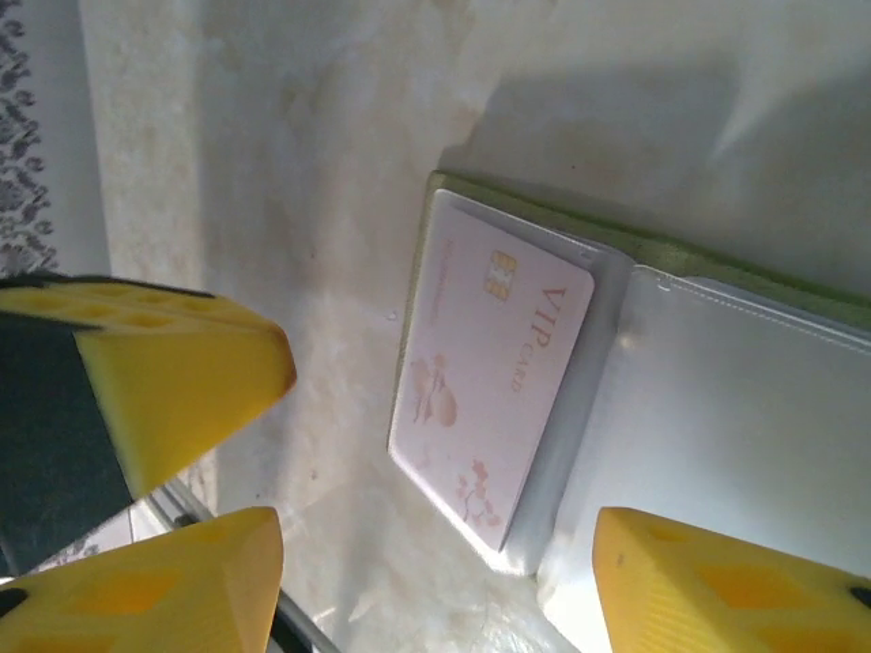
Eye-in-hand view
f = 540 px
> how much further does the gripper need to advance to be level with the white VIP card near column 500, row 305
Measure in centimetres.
5.9 cm in the pointing direction.
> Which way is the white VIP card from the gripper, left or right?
Should be right.
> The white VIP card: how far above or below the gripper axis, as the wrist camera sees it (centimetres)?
Offset is 1.8 cm up.
